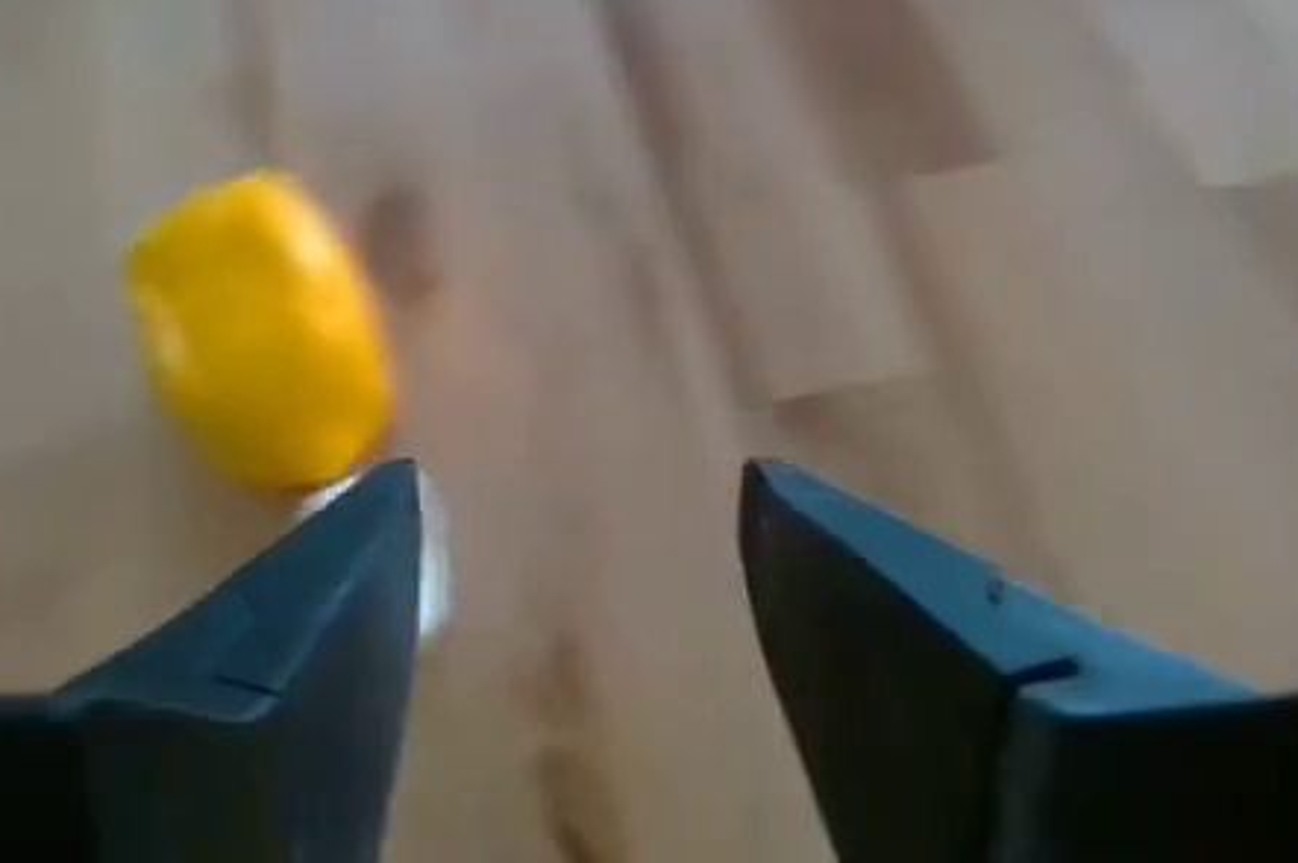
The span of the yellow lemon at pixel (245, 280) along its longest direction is 6.1 cm.
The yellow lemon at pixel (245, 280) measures 4.2 cm across.
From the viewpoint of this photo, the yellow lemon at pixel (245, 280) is 17.1 cm away.
